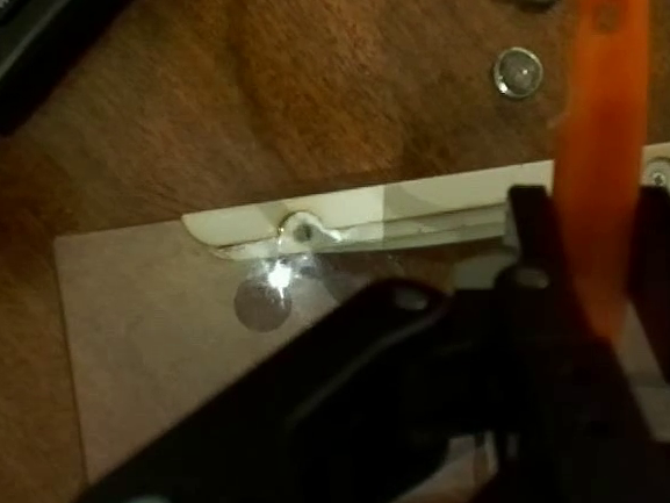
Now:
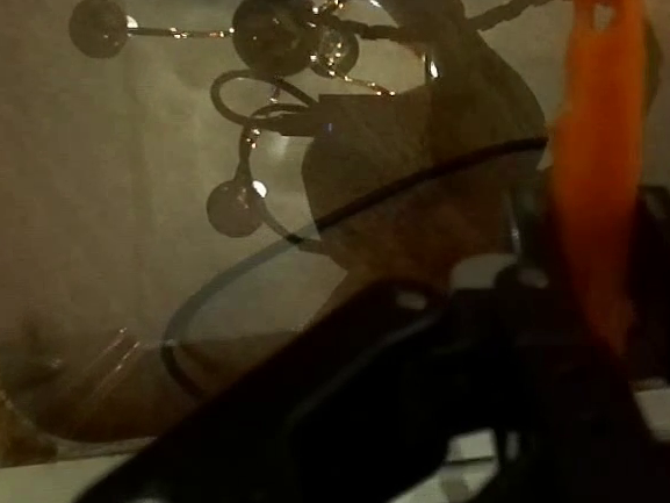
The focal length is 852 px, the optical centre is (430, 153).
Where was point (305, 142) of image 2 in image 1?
hidden
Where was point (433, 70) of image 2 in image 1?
hidden
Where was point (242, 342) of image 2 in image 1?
out of view
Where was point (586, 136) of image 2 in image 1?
moved
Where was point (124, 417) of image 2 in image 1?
out of view
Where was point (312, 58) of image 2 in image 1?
hidden
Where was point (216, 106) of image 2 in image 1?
hidden
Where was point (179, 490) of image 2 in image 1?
on the gripper
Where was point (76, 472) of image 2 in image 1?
out of view
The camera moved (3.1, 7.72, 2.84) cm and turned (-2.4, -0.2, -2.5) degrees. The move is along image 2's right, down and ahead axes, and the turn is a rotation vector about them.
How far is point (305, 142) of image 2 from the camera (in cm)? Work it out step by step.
Match in image 1: hidden, so can't triangulate
Depth by eye ≈ 28.6 cm
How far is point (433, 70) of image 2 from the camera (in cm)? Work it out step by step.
Match in image 1: hidden, so can't triangulate
Depth by eye ≈ 28.9 cm
